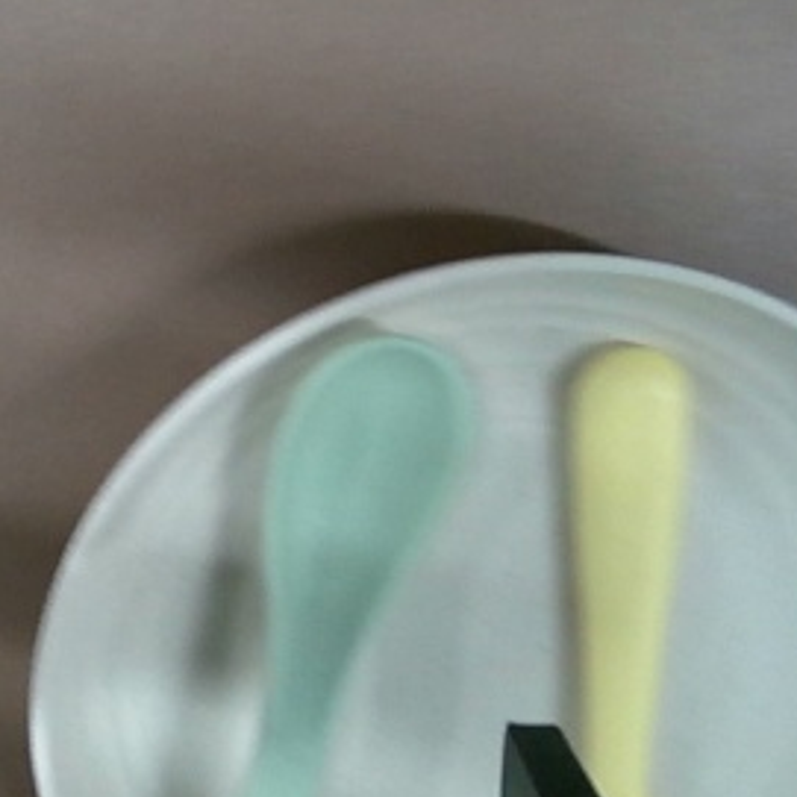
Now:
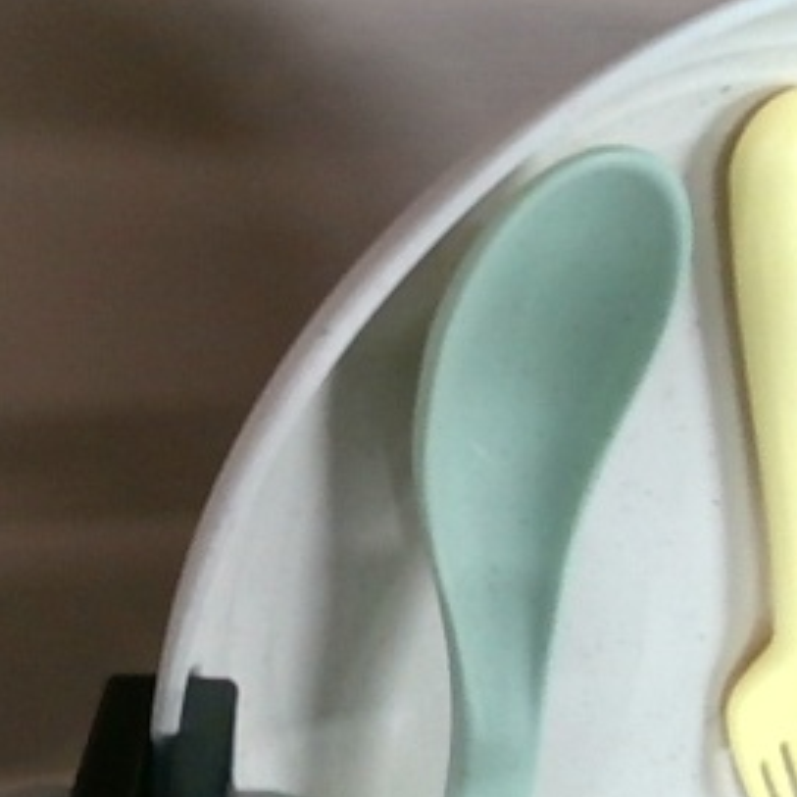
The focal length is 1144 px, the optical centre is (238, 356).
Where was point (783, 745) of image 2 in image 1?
out of view
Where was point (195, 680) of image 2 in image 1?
on the gripper
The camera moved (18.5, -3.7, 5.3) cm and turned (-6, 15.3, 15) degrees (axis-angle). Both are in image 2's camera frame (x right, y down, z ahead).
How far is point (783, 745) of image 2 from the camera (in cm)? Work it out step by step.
Same point in image 1: out of view, so can't triangulate
Depth ≈ 21.4 cm
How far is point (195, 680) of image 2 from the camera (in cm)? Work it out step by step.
Same point in image 1: it moves with the camera, so can't triangulate
Depth ≈ 15.8 cm
